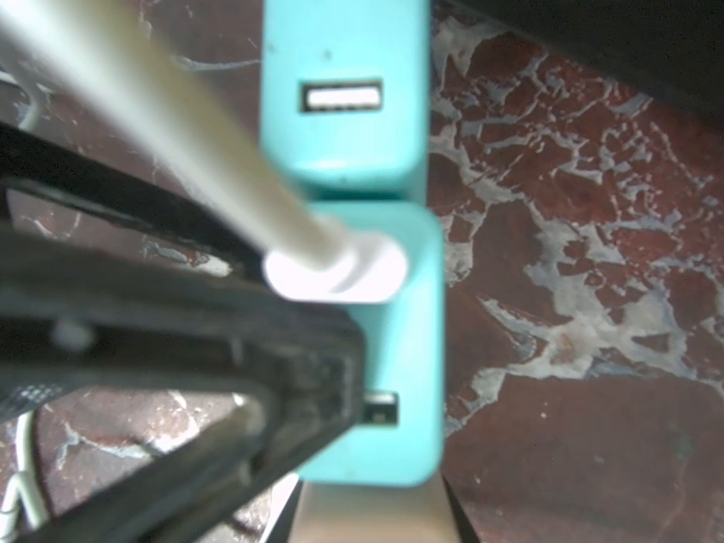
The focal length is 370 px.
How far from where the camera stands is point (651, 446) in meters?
0.11

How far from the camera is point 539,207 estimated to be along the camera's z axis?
0.391ft

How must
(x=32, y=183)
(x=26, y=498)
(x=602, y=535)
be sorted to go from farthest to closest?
1. (x=26, y=498)
2. (x=602, y=535)
3. (x=32, y=183)

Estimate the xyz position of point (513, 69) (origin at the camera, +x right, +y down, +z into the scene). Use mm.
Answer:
(50, -62, 123)

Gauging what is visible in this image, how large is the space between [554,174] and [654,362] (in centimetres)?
6.3

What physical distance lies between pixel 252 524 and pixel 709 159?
0.19 m

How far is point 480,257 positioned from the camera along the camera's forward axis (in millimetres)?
121

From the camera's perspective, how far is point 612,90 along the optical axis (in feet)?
0.39

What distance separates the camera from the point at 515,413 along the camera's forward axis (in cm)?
11.7

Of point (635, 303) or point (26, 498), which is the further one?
point (26, 498)

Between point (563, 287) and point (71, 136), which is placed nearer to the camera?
point (563, 287)

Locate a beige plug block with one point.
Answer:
[373,527]

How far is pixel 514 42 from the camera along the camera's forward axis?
12.3cm

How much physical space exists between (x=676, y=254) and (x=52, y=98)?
0.747 feet

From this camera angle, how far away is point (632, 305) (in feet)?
0.37

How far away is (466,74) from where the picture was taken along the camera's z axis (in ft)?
0.41

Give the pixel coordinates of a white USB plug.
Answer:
[335, 269]

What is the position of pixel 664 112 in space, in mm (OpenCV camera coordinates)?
(96, -47, 116)

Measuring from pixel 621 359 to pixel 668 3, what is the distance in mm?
89
